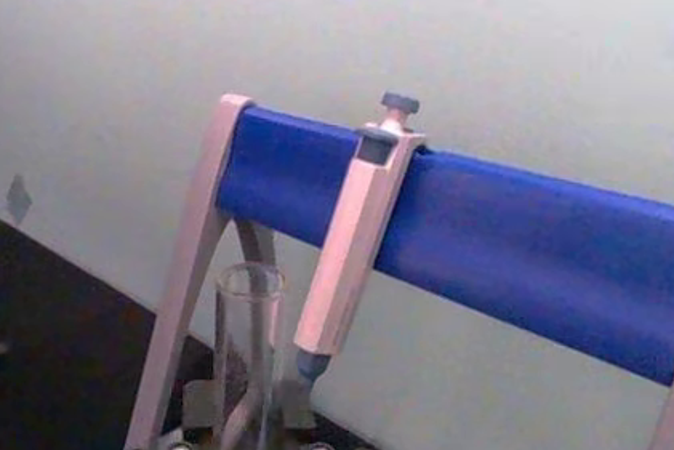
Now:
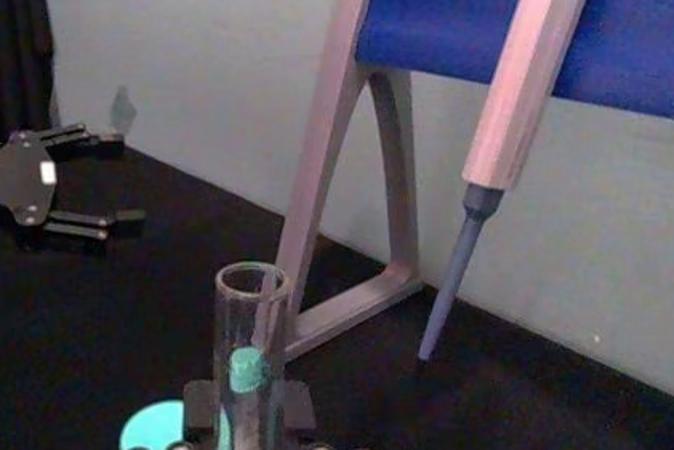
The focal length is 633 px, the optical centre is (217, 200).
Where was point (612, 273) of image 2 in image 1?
[448, 404]
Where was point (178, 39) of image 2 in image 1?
[73, 139]
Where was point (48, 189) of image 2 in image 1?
out of view
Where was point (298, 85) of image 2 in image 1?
[182, 198]
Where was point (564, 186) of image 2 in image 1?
[408, 322]
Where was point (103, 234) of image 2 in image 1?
out of view
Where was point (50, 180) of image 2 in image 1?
out of view
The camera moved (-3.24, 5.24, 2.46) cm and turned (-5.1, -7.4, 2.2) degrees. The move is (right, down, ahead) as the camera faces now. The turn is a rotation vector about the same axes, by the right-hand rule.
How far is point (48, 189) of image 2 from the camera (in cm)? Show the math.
Match in image 1: out of view, so can't triangulate
Depth ≈ 38.5 cm
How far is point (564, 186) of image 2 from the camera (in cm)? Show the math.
Match in image 1: (408, 322)
Lens distortion: small
Corrected for the turn = (408, 322) rotated by (5.1, 7.4, -2.2) degrees = (502, 260)
Shift in y = 260 - 186 = 74 px
Pixels from centre = 260 - 200 = 60 px
Depth = (focal length · move down - pixels from centre · move ahead) / shift = (633 · 5.24 - 60 · 2.46) / 74 = (3316.92 - 147.6) / 74 = 3169.32 / 74 = 42.8 cm
